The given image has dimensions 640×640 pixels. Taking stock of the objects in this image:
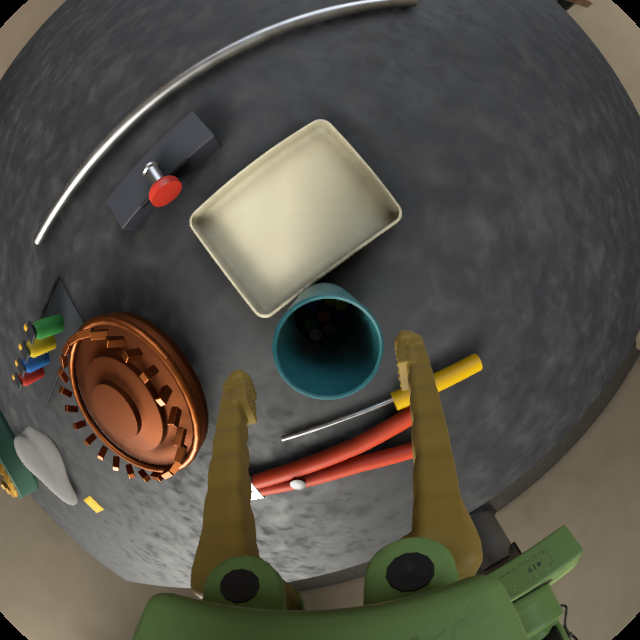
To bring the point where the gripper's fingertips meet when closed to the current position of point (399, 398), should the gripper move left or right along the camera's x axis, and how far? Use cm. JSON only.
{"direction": "right", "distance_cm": 8.4}

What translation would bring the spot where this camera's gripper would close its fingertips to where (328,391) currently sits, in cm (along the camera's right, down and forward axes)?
(0.3, 1.6, -0.2)

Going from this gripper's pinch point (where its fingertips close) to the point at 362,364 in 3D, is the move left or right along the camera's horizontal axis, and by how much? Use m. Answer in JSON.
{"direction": "right", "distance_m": 0.028}

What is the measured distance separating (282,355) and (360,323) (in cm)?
8.1

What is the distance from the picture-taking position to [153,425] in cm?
25.1

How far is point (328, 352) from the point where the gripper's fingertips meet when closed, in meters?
0.070

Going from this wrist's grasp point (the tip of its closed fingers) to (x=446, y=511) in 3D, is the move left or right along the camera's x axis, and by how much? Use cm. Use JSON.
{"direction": "right", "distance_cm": 2.7}

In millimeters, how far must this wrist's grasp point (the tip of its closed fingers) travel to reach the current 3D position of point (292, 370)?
22

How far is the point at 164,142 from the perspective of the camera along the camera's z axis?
195 mm

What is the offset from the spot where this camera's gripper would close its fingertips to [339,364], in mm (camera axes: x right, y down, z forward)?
(14, 4, 38)

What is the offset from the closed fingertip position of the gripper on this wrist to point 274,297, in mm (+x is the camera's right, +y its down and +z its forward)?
(-47, -54, 85)

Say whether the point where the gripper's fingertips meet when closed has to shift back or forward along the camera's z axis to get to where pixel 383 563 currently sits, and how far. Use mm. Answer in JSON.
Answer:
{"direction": "back", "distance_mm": 136}

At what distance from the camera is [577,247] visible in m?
0.242

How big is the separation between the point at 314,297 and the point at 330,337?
0.116m

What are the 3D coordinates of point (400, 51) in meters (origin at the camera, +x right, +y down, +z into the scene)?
(0.101, -0.337, 0.191)

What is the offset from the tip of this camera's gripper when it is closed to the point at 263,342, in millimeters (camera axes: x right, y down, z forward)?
(-62, -8, 99)

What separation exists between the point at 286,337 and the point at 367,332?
6.1 cm

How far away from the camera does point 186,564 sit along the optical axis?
1.334 feet

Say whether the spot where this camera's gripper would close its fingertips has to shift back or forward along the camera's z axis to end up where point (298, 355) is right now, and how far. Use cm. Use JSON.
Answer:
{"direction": "forward", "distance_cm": 3.7}

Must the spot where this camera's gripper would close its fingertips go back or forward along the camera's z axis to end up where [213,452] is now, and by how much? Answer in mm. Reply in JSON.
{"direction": "back", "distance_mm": 81}
